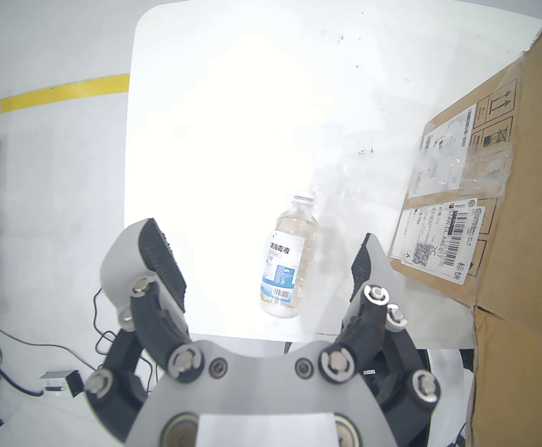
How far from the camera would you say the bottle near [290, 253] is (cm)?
26.6 centimeters

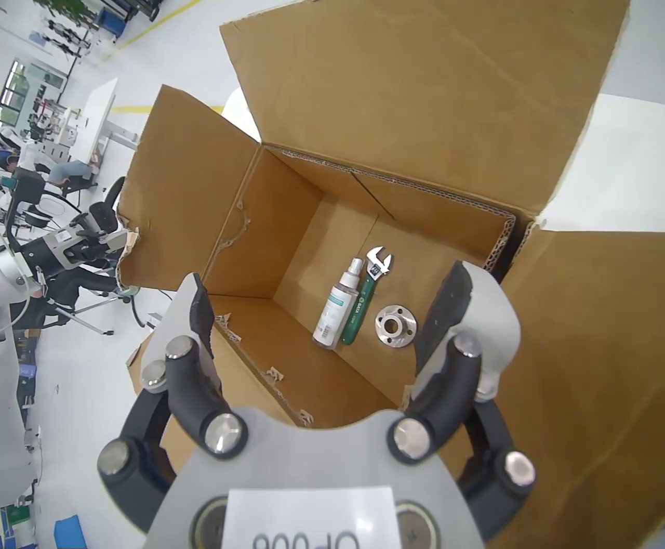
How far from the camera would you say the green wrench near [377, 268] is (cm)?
36.4 centimeters

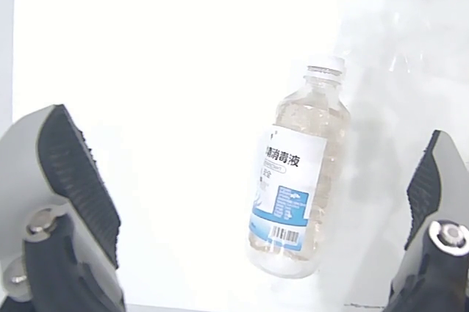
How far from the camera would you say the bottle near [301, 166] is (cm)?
26.6 centimeters

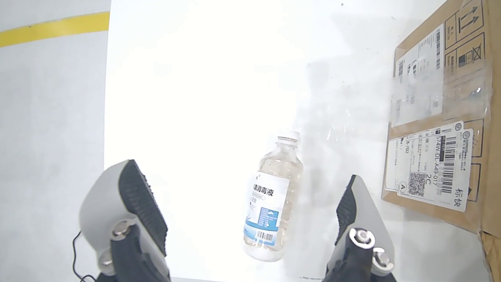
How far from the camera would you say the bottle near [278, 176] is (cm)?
26.9 centimeters

